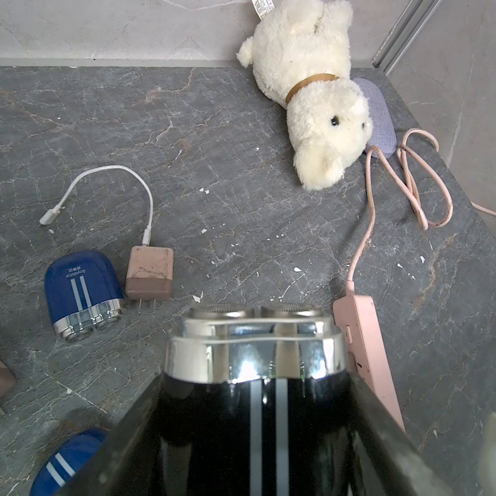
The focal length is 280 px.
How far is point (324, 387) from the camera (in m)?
0.074
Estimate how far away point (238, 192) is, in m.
0.363
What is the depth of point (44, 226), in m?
0.279
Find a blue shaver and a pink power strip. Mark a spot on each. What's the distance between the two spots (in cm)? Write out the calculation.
Blue shaver: pixel (85, 300), depth ~ 23.5 cm
Pink power strip: pixel (353, 308), depth ~ 29.7 cm
Gap in the image plane ~ 24.9 cm
Depth gap = 29.7 - 23.5 = 6.2 cm
Distance = sqrt(gap in the image plane**2 + depth gap**2) = sqrt(24.9**2 + 6.2**2) = 25.7 cm
